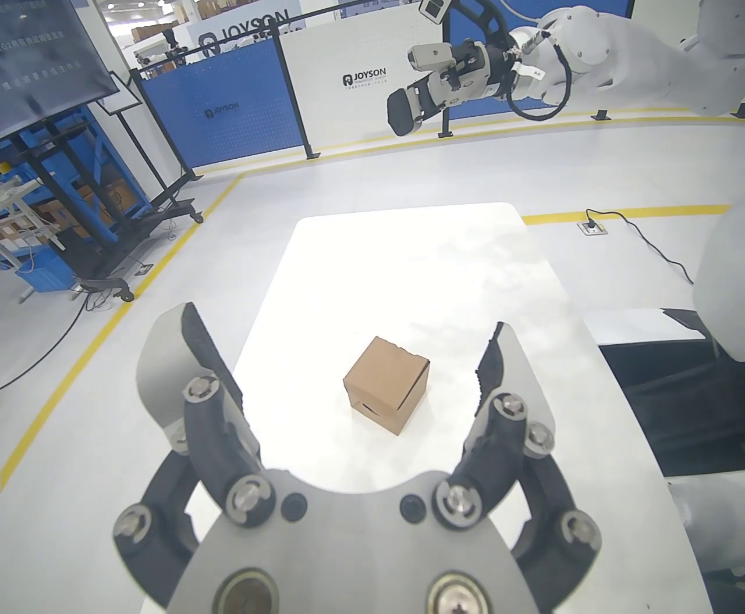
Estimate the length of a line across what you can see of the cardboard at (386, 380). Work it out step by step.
Real span: about 10.7 cm
Edges: (365, 416), (405, 350)
Span in pixels = sqrt((405 - 365)^2 + (416 - 350)^2) = 77 px
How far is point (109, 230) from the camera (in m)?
2.160
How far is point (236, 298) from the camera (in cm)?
163.9
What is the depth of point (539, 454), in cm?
7.2
